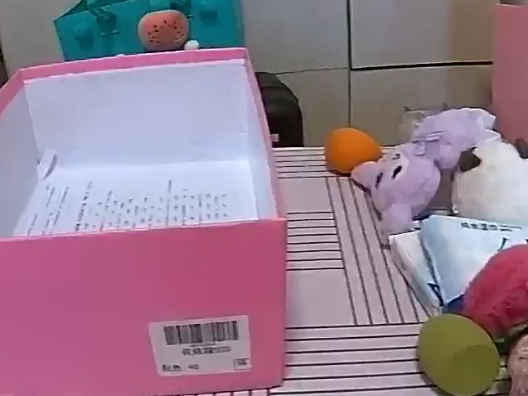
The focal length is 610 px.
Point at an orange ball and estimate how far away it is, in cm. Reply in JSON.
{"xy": [348, 147], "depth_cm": 51.7}
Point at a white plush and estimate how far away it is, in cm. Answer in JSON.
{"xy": [498, 184], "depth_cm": 40.0}
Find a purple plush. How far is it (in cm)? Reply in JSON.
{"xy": [403, 181], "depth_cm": 43.9}
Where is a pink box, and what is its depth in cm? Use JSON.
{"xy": [98, 236], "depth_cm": 27.2}
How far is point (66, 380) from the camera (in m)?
0.33
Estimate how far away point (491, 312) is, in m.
0.30
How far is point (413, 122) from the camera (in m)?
1.29
